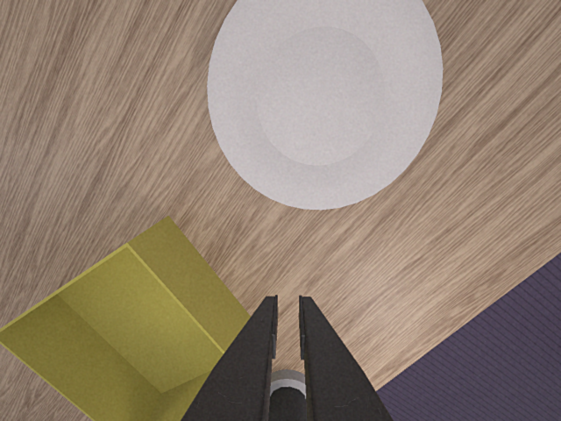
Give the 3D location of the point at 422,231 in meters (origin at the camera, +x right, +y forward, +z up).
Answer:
(0.192, 0.326, -0.029)

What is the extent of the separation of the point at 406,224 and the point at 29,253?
56.3 centimetres

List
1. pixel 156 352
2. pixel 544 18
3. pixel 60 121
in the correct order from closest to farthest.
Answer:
pixel 544 18 → pixel 60 121 → pixel 156 352

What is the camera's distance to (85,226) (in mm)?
351

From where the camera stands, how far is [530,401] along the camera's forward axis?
1314 mm

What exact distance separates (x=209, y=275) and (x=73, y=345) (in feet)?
0.817

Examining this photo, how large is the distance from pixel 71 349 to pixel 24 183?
256 mm

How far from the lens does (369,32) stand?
0.253 m

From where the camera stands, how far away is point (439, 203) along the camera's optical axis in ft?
1.024

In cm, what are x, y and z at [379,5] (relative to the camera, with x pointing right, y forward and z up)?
(9.9, 24.1, 20.6)

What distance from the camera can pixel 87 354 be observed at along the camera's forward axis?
1.252 feet

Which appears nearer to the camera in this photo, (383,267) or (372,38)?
(372,38)

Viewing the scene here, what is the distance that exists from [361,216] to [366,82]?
0.531 feet

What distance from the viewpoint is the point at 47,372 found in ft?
1.092

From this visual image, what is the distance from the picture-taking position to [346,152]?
29.5 centimetres

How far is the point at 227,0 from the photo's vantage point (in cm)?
25.7

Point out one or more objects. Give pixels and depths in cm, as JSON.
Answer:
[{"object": "plate", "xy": [323, 96], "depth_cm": 27.7}, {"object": "bin", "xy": [131, 330], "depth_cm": 40.4}]

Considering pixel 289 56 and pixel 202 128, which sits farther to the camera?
pixel 202 128
